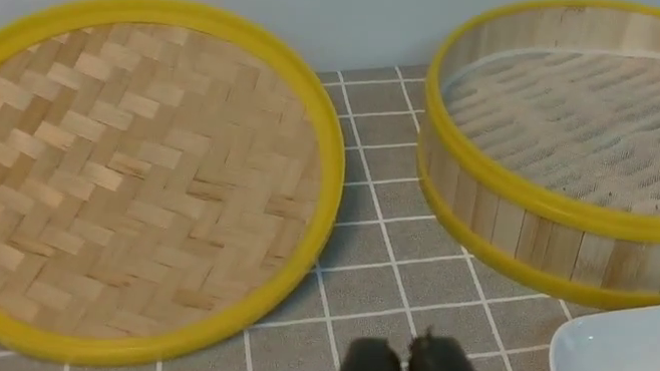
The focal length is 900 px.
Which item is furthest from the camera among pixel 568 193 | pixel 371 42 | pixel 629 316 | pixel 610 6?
pixel 371 42

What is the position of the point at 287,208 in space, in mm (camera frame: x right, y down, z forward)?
(-26, 14, 558)

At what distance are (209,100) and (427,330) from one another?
0.698 feet

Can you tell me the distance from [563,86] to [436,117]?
15.0 centimetres

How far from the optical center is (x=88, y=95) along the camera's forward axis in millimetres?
602

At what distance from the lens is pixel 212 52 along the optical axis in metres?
0.617

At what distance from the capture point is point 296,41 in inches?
28.16

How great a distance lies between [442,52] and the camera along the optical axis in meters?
0.622

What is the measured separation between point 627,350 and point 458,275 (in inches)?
4.33

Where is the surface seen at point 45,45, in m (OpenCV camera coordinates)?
(-0.185, -0.092, 0.607)

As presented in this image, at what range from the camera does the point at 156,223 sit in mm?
560

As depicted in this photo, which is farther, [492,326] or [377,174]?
[377,174]

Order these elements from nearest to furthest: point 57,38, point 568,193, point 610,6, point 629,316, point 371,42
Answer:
point 629,316
point 568,193
point 57,38
point 610,6
point 371,42

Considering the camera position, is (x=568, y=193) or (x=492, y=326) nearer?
(x=492, y=326)

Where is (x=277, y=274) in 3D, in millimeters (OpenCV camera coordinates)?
(-30, 51, 525)

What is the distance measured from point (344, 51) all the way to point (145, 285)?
0.284 m

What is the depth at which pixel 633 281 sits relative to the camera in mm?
518

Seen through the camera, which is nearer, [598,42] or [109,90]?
[109,90]

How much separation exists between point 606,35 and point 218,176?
1.064 feet

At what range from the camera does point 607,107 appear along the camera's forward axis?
2.118 ft

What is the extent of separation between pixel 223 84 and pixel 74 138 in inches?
3.95

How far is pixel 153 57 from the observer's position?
2.019 ft

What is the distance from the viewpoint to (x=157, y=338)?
0.498 metres
